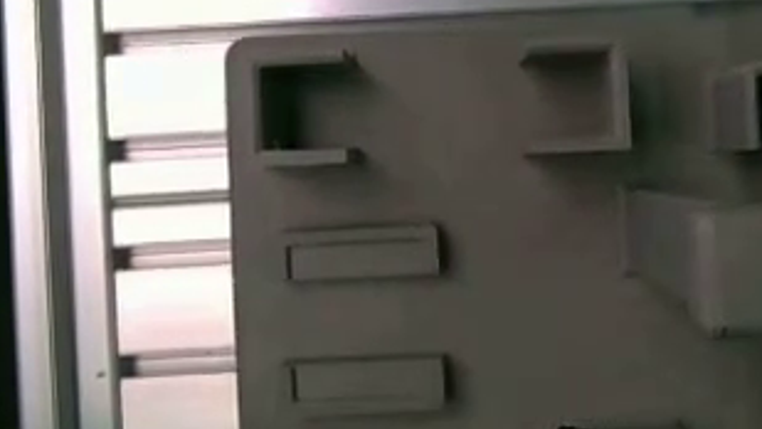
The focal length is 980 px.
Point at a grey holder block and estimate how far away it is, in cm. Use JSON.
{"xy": [738, 267], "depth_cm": 22.1}
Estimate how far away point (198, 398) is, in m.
0.357
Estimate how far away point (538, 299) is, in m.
0.356
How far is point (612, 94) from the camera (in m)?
0.322
